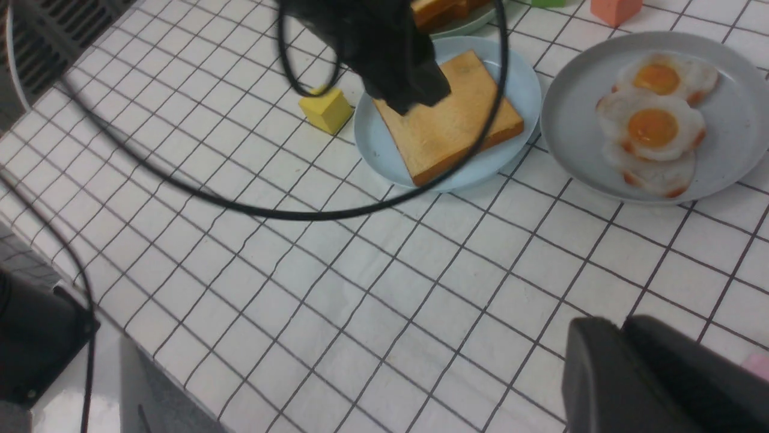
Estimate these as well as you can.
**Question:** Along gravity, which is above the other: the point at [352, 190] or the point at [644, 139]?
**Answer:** the point at [644, 139]

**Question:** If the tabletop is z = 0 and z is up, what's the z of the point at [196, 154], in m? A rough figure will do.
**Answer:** about 0.00 m

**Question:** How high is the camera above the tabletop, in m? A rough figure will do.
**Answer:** about 0.43 m

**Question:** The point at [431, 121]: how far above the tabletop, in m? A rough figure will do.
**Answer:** about 0.02 m

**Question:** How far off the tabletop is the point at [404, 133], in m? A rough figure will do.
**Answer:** about 0.02 m

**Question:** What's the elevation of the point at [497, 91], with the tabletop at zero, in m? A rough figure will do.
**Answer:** about 0.02 m

